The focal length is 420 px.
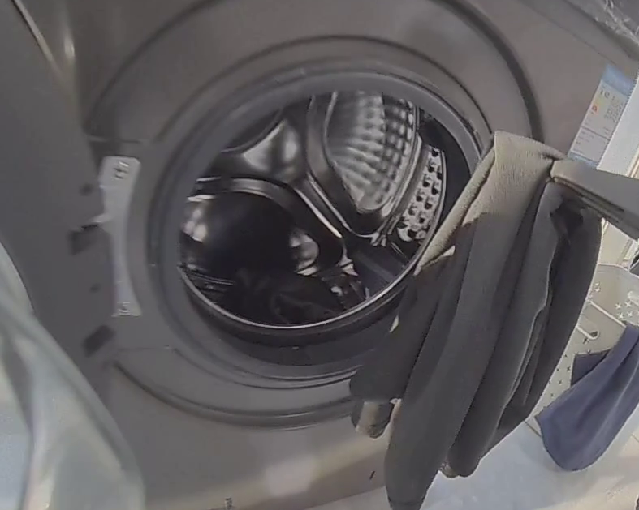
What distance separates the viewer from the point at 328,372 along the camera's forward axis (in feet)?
1.494

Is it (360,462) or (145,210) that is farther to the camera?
(360,462)

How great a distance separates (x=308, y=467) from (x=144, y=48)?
50.6 cm

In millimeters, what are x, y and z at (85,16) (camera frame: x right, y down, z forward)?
(-147, -144, 233)

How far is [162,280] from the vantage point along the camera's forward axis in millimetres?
340

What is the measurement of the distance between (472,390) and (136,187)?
269mm

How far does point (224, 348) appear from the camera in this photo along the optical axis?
0.399m

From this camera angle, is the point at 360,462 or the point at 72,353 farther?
the point at 360,462

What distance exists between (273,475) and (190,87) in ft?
1.520

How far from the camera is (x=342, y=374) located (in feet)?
1.525

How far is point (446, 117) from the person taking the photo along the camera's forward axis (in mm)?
341

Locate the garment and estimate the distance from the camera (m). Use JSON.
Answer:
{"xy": [486, 310], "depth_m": 0.238}

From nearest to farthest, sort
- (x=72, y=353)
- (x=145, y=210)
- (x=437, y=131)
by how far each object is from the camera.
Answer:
(x=72, y=353) → (x=145, y=210) → (x=437, y=131)

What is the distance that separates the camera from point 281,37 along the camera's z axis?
28.1 centimetres

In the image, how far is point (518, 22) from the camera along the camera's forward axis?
305mm

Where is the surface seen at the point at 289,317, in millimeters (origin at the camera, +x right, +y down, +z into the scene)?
(-39, 78, 535)

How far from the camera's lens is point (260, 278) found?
0.597 m

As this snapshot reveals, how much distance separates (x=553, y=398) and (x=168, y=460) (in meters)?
0.741
